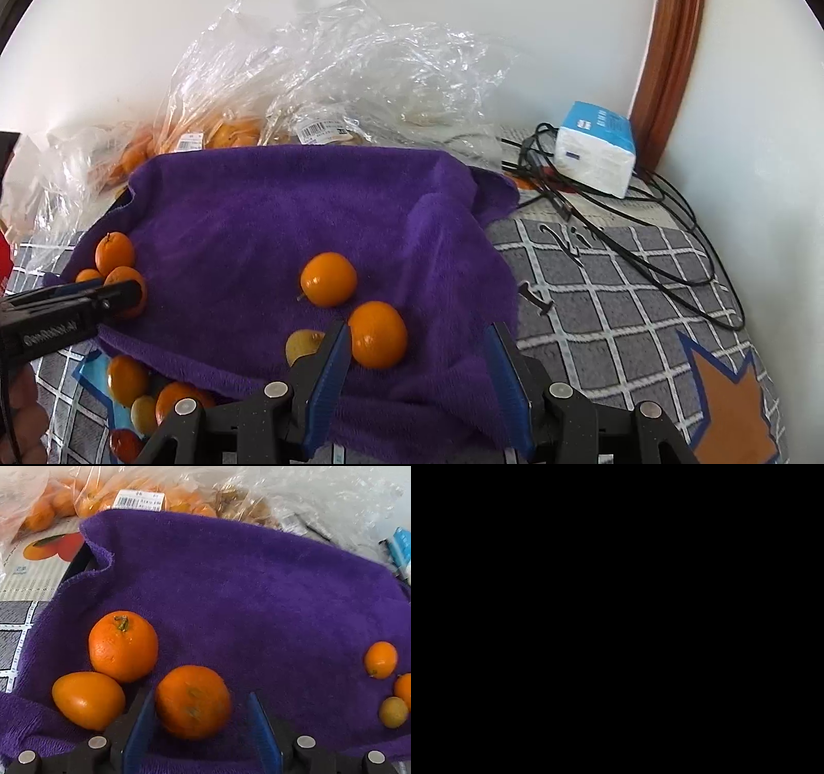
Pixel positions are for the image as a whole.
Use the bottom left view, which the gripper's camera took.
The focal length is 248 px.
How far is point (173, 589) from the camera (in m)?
0.196
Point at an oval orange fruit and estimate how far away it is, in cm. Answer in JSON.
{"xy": [88, 699], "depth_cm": 11.2}
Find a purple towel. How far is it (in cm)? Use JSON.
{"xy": [245, 595], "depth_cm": 20.6}
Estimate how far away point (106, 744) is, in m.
0.073
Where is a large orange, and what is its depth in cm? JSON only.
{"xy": [192, 701], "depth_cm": 11.7}
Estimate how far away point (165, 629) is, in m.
0.174
